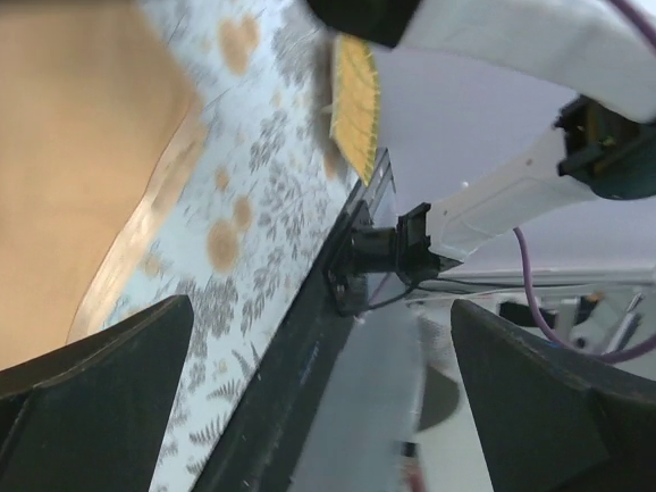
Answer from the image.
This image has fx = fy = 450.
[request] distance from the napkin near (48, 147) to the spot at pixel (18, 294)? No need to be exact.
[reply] I get 0.07 metres.
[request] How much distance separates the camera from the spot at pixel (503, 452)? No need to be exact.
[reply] 0.11 metres or so.
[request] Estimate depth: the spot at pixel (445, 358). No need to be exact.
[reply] It's 1.15 metres away.
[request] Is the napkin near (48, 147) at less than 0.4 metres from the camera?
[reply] Yes
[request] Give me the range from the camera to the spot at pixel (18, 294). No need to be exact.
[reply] Its depth is about 0.20 metres.
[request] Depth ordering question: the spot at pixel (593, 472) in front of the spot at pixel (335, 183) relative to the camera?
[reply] Yes
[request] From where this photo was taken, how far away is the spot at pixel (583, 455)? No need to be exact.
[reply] 0.07 metres.
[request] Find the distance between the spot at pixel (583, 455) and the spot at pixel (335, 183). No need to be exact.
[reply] It's about 0.53 metres.
